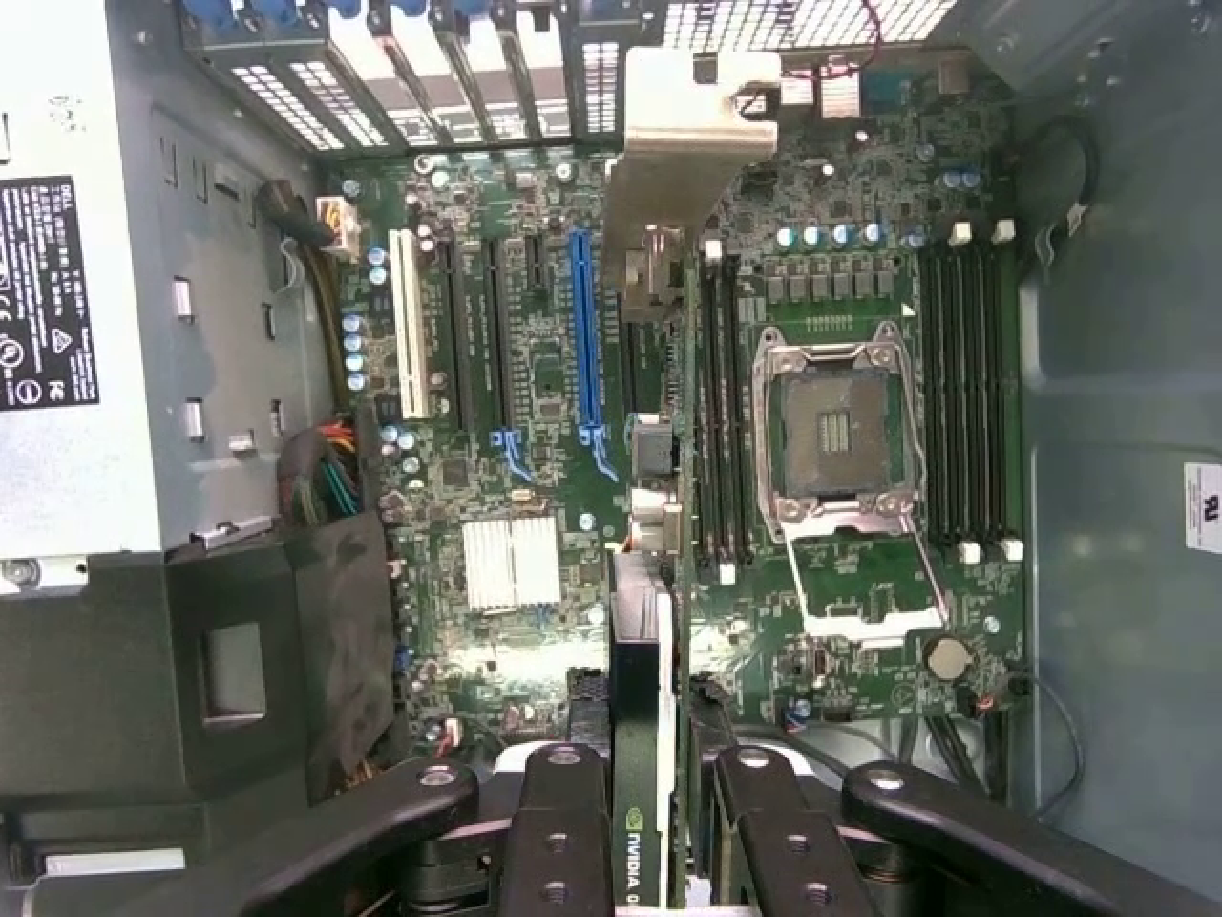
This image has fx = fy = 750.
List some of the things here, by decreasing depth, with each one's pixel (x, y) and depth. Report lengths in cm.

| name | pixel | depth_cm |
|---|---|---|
| silver heatsink | [508, 564] | 36.0 |
| black memory slot | [713, 490] | 35.9 |
| black memory slot | [988, 522] | 35.9 |
| silver CPU socket | [837, 436] | 35.9 |
| black memory slot | [736, 423] | 35.8 |
| black memory slot | [995, 396] | 35.7 |
| green motherboard | [850, 314] | 35.6 |
| black memory slot | [955, 350] | 35.6 |
| black memory slot | [497, 318] | 35.5 |
| black memory slot | [932, 289] | 35.4 |
| black memory slot | [453, 302] | 35.4 |
| black memory slot | [963, 266] | 35.2 |
| blue PCIe slot | [592, 432] | 35.0 |
| black memory slot | [535, 245] | 34.9 |
| white PCI slot | [407, 312] | 34.5 |

